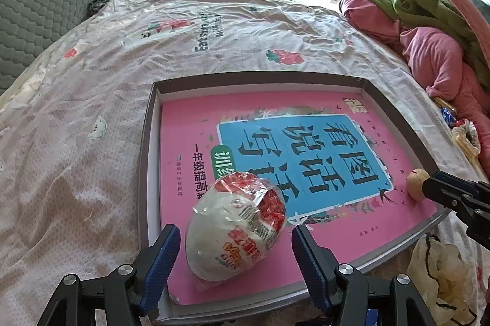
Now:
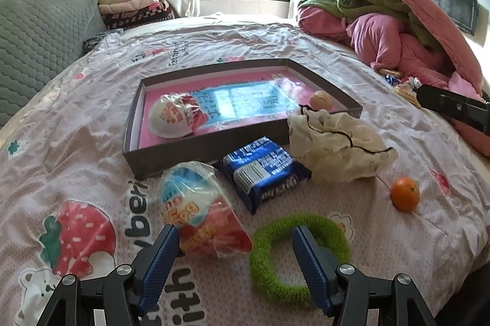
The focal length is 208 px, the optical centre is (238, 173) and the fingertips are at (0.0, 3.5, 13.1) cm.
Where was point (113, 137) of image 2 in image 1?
[112, 211]
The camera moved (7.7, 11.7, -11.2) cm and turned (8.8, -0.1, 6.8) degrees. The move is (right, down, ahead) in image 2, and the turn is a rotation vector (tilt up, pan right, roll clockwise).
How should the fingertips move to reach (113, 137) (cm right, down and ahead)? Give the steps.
Same point in image 1: (112, 211)
Lens distortion: too large to triangulate
Depth by eye ~ 25.5 cm
Right of the camera ~ -17.7 cm
Down from the camera ~ -5.2 cm
Offset = (right, down, depth) - fingertips = (-17.7, -5.2, 25.5) - (0.0, 3.5, 13.1) = (-17.7, -8.7, 12.4) cm
Between the fingers? no
